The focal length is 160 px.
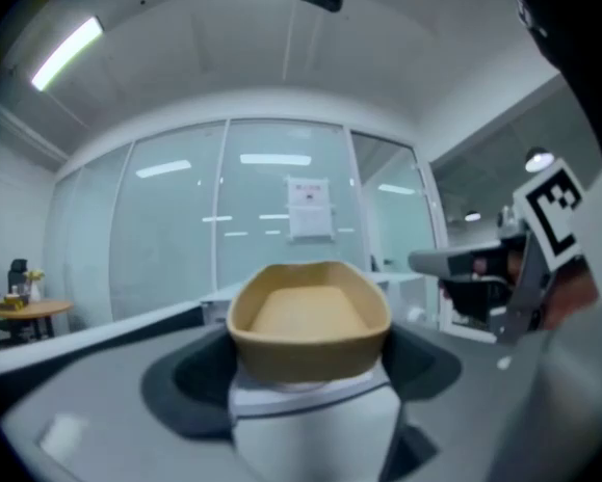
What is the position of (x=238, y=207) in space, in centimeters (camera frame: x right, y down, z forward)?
(-44.3, -24.1, 106.7)

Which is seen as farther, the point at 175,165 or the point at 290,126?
the point at 290,126

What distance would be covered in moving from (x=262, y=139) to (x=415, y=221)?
1.772 m

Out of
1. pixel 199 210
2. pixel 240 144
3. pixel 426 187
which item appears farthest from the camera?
pixel 426 187

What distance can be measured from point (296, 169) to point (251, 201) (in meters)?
0.431

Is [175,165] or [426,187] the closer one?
[175,165]

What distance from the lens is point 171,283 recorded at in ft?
2.996

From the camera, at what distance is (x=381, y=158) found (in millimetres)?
1610

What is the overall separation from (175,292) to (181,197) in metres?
0.695

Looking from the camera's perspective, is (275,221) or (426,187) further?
(426,187)

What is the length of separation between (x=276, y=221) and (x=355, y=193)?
0.673m

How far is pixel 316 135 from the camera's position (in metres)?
1.267

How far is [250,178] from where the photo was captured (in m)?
1.113

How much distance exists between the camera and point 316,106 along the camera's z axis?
1.329m

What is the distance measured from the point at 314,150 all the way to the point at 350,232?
76.2cm

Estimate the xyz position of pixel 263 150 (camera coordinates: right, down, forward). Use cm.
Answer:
(-30.8, -74.1, 116.8)

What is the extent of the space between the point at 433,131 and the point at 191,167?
99.56 inches

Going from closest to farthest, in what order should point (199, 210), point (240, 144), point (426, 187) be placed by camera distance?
point (199, 210), point (240, 144), point (426, 187)

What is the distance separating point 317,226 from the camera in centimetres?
112.1

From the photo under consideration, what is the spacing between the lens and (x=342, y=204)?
3.881 feet

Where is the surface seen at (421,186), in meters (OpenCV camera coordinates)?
(1.321, -0.619, 1.418)

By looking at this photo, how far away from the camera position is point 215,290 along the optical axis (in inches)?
37.32

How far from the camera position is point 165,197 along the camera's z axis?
1000mm
